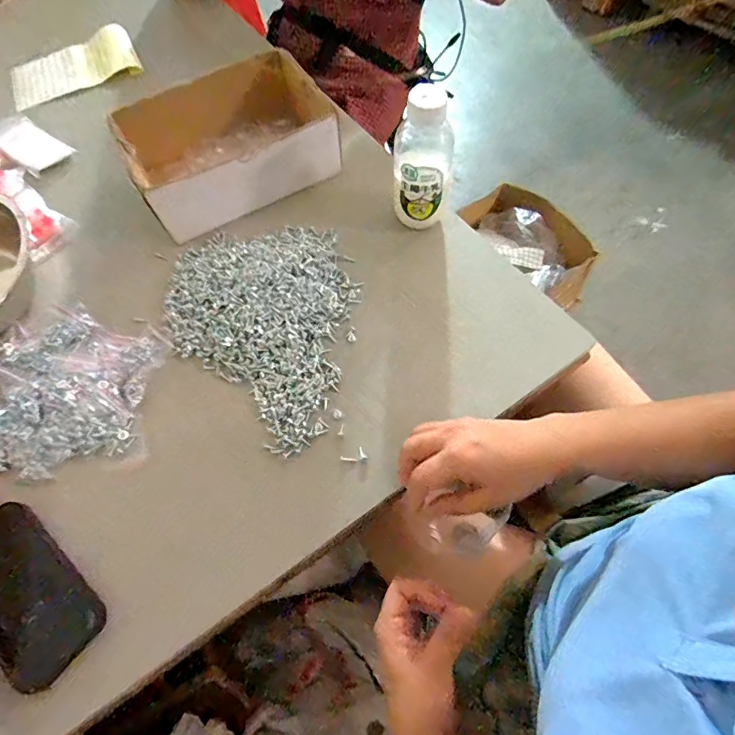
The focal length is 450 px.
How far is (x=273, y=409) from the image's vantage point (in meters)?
0.468

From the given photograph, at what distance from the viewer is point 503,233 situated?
111.6cm

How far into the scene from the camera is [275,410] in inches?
18.39

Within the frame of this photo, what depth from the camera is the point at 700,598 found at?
25.6cm

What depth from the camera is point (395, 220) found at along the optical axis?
22.78 inches

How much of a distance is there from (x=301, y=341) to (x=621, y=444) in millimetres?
322

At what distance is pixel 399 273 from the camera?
1.796 ft

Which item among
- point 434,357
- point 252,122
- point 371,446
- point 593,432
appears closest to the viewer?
point 593,432

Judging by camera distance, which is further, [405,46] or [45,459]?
[405,46]

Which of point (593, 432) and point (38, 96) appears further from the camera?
point (38, 96)

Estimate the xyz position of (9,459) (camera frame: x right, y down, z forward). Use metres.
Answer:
(-0.367, 0.094, 0.461)

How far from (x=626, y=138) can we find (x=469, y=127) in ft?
1.901

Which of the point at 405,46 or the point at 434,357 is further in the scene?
the point at 405,46

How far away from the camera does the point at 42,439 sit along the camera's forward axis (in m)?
0.462

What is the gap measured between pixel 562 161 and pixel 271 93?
1453 millimetres

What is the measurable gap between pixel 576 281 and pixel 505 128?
3.425 feet

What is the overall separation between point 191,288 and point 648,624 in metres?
0.525

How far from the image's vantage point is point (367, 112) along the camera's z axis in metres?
1.041

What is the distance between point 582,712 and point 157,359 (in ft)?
1.584

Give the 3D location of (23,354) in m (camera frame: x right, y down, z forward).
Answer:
(-0.395, -0.015, 0.516)

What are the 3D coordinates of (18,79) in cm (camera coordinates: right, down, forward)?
(-63.6, -52.5, 81.9)

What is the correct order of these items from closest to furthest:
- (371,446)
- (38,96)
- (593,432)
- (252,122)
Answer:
(593,432) → (371,446) → (252,122) → (38,96)

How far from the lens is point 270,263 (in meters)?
0.521
